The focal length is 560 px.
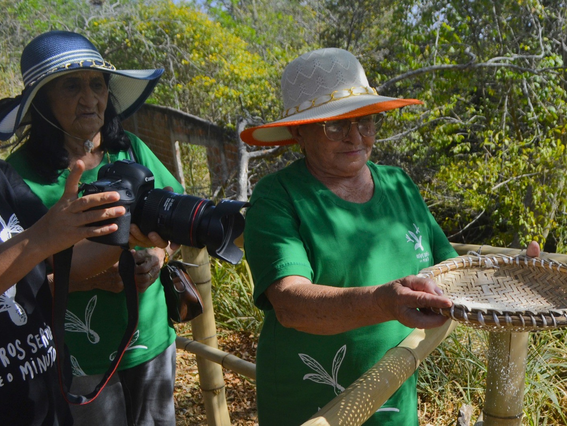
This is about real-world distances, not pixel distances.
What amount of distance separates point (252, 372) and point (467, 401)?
1425 millimetres

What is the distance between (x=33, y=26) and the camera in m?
11.2

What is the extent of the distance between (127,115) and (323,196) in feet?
3.73

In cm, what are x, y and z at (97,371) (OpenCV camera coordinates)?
(-66, 56, 201)

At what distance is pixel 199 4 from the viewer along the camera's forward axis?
13.7 metres

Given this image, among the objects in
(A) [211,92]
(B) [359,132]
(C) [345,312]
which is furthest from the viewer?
(A) [211,92]

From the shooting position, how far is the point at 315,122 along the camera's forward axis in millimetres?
1636

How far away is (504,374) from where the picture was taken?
69.7 inches

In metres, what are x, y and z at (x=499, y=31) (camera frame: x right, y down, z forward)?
(1.66, -1.39, 4.31)

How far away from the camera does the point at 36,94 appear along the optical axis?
199cm

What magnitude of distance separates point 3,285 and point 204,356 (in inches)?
57.3

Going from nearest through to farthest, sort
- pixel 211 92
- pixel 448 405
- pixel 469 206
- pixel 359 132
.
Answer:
pixel 359 132
pixel 448 405
pixel 469 206
pixel 211 92

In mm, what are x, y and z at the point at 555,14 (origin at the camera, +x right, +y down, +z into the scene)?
(2116, -1544, 4372)

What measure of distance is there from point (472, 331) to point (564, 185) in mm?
1246

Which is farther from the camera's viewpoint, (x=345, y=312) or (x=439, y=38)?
(x=439, y=38)

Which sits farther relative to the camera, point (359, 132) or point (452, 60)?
point (452, 60)

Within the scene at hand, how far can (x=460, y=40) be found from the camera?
4.21 meters

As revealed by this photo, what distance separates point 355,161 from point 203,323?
1363mm

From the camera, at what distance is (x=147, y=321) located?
2096 mm

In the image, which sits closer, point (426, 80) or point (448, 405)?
point (448, 405)

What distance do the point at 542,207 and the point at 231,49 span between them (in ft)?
20.9

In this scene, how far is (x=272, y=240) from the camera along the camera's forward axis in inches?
58.4

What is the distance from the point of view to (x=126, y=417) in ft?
7.12
